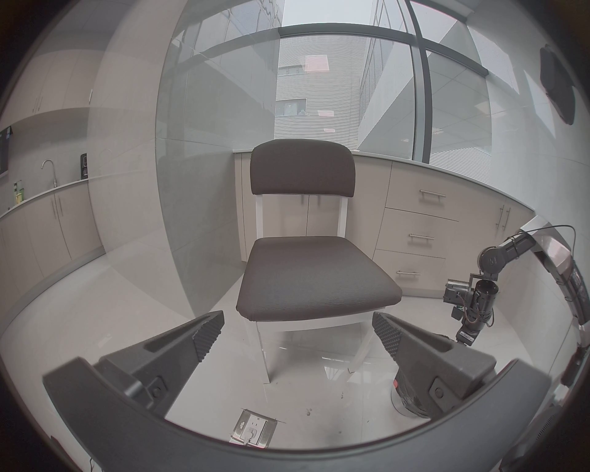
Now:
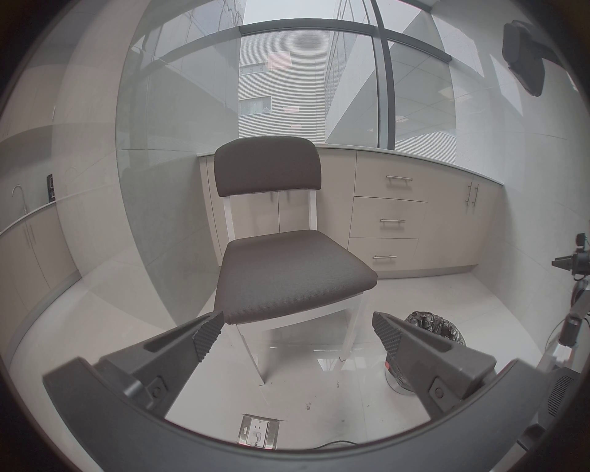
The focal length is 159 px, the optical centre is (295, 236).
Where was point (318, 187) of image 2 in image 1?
[351, 195]
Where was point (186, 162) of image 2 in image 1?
[221, 157]
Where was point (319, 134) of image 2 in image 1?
[351, 141]
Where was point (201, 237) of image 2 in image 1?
[228, 231]
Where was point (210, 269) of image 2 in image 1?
[233, 262]
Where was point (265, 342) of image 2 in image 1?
[276, 341]
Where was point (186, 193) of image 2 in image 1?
[219, 187]
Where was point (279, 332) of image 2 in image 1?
[292, 334]
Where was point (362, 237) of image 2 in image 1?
[388, 249]
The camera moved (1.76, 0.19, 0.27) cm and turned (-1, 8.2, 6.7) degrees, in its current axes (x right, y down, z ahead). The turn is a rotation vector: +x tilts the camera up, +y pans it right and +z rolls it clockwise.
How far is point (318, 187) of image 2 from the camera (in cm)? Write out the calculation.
Same point in image 1: (351, 195)
Lens distortion: small
With the camera's turn undone = (351, 195) rotated by (1, -8.2, -6.7) degrees = (322, 189)
Disparity in x = 322 - 318 = 4 px, too small to triangulate
Estimated depth ≈ 60.9 cm
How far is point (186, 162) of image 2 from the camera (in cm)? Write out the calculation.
Same point in image 1: (221, 157)
Lens distortion: too large to triangulate
Estimated depth ≈ 60.9 cm
